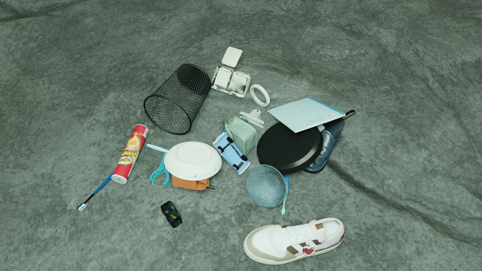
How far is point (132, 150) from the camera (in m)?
1.162
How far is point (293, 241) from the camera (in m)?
0.911
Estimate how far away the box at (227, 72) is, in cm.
134.6
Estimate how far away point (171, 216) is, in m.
1.026
